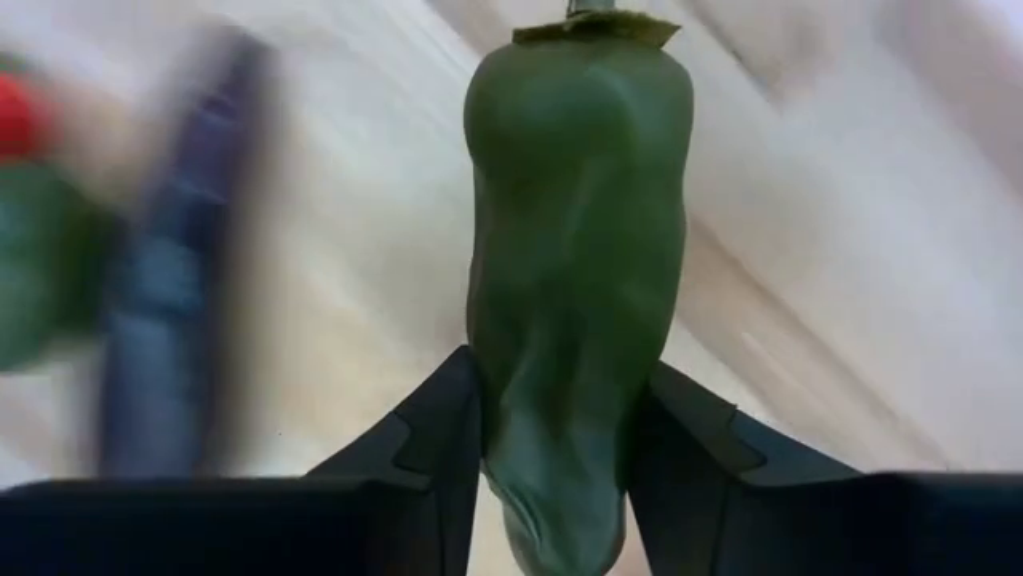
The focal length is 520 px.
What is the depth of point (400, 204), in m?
0.16
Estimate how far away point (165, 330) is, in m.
0.15
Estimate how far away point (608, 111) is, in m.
0.07
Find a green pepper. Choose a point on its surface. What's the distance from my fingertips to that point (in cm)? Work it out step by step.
Where the fingertips would meet: at (560, 373), depth ≈ 10.9 cm
Green pepper: at (573, 256), depth ≈ 7.7 cm
Forward = object depth - fingertip depth = 7.7 - 10.9 = -3.2 cm
Right of the fingertips ≈ -0.1 cm
Down from the fingertips ≈ -2.3 cm
Straight-line distance = √(forward² + right² + down²) = √((-3.2)² + (-0.1)² + (-2.3)²) = 3.9 cm
